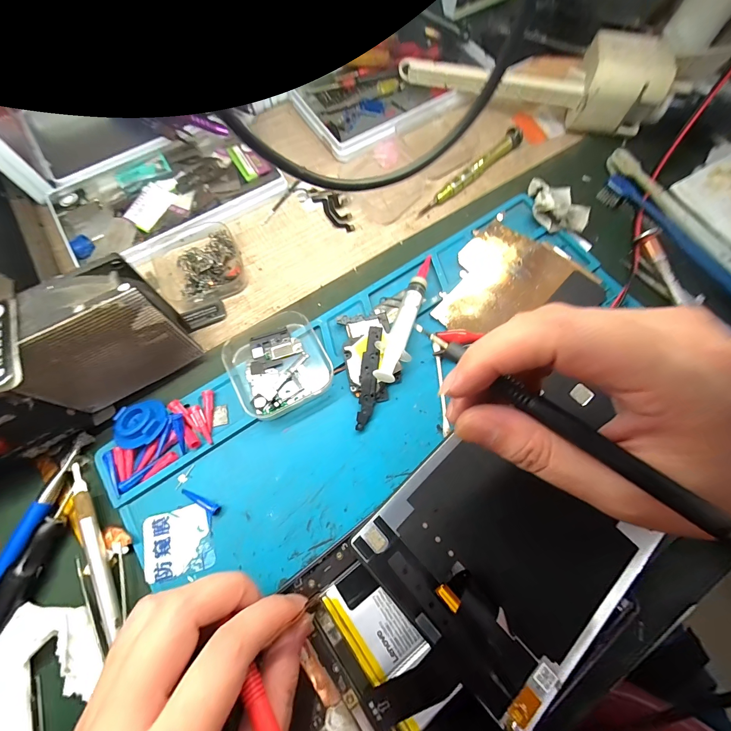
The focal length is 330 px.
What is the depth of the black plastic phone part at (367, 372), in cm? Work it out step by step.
Edge pixels: (370, 326), (364, 429)
True size parallel to the image plane ≈ 7.0 cm
Apparent size = √((370 − 364)² + (429 − 326)²) = 103 px
Distance = focal length × true size / apparent size = 330 × 7.0 / 103 = 22.4 cm
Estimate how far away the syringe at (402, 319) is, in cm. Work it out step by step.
Edge pixels: (429, 254), (384, 384)
True size parallel to the image plane ≈ 9.8 cm
Apparent size = √((429 − 384)² + (384 − 254)²) = 138 px
Distance = focal length × true size / apparent size = 330 × 9.8 / 138 = 23.4 cm
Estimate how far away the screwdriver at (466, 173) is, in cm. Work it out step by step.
Edge pixels: (420, 216), (520, 129)
True size parallel to the image plane ≈ 11.6 cm
Apparent size = √((520 − 420)² + (216 − 129)²) = 133 px
Distance = focal length × true size / apparent size = 330 × 11.6 / 133 = 28.8 cm
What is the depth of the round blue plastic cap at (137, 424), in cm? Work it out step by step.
Edge pixels: (113, 422), (168, 421)
True size parallel to the image plane ≈ 3.6 cm
Apparent size = √((168 − 113)² + (422 − 421)²) = 55 px
Distance = focal length × true size / apparent size = 330 × 3.6 / 55 = 21.6 cm
